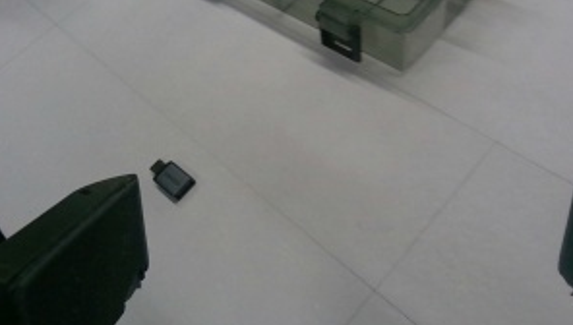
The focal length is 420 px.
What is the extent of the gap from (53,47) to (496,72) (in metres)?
0.299

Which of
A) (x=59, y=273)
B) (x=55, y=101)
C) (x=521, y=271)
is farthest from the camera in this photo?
(x=55, y=101)

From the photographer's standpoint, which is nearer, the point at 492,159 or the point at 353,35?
the point at 492,159

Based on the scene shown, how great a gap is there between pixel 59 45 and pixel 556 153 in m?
0.326

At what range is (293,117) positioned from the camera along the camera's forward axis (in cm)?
23.4

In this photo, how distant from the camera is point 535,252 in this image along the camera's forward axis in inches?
6.72

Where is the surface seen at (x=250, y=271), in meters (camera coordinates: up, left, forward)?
(-0.051, 0.016, 0.198)

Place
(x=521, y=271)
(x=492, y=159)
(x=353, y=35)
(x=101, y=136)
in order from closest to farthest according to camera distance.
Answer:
(x=521, y=271) < (x=492, y=159) < (x=353, y=35) < (x=101, y=136)

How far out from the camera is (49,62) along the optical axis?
307 mm

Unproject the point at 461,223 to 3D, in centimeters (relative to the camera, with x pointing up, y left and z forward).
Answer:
(-2.7, -7.9, 18.4)

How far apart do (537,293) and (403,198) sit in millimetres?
67

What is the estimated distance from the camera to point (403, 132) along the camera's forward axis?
21.3 cm

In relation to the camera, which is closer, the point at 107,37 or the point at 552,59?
the point at 552,59

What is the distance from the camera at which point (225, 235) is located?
0.690 ft

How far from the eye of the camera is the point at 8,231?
24.3 centimetres

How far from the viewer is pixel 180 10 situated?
0.302m

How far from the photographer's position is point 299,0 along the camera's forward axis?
24.6 cm

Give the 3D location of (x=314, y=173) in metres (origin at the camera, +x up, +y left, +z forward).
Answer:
(-0.005, -0.015, 0.214)

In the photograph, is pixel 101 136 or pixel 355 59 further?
pixel 101 136

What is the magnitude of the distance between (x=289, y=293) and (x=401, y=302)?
49 millimetres

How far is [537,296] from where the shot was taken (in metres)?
0.163

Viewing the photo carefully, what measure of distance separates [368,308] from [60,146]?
0.207 m

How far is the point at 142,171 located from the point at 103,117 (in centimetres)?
5.4
